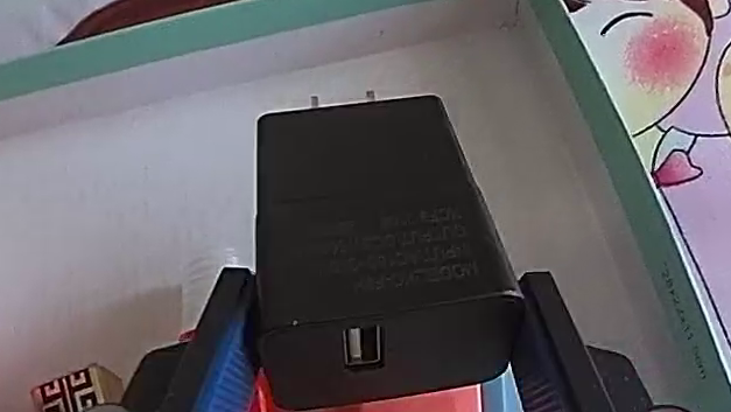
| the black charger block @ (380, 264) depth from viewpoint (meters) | 0.112 |
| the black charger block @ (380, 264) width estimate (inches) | 1.5 |
